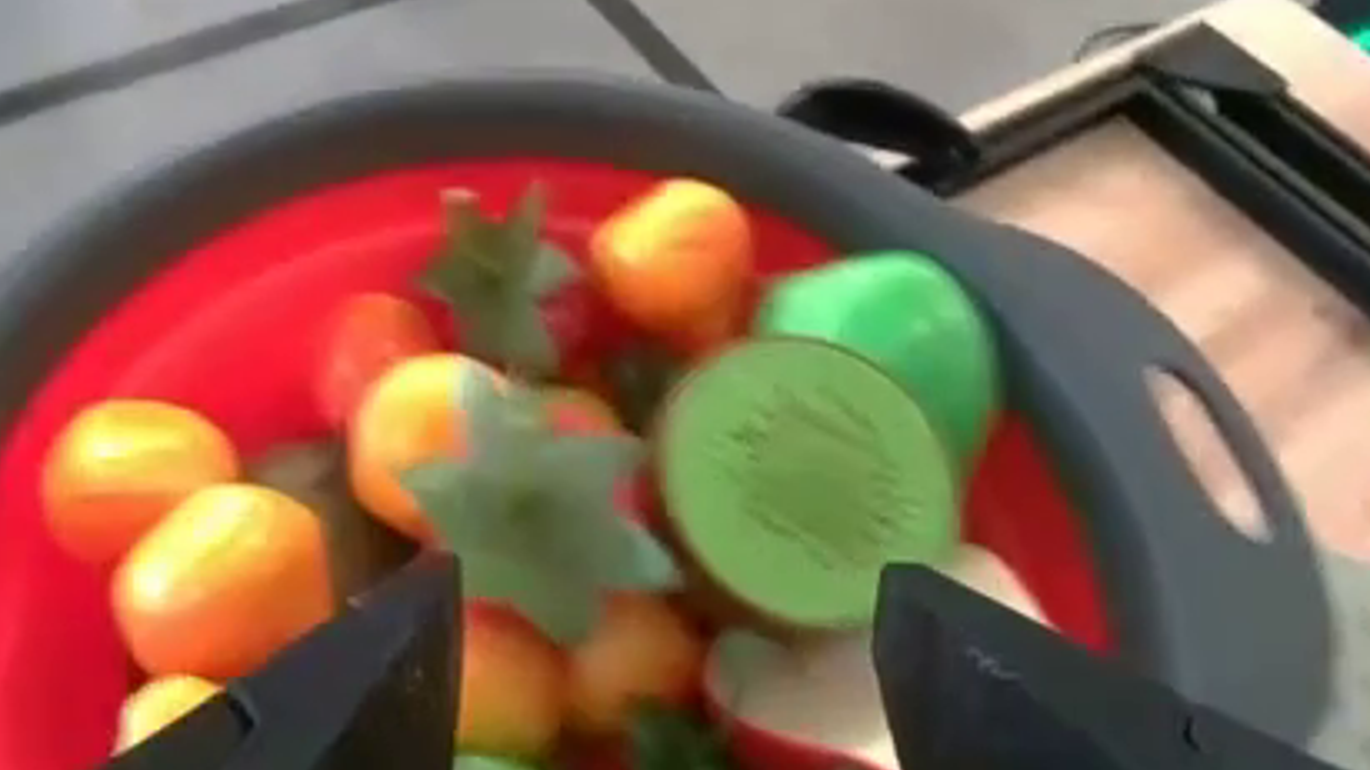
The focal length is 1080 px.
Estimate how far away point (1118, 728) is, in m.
0.069
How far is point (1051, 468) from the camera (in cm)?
18.9
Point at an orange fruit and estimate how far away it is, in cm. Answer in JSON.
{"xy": [221, 575], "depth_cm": 15.0}
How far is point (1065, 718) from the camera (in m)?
0.072
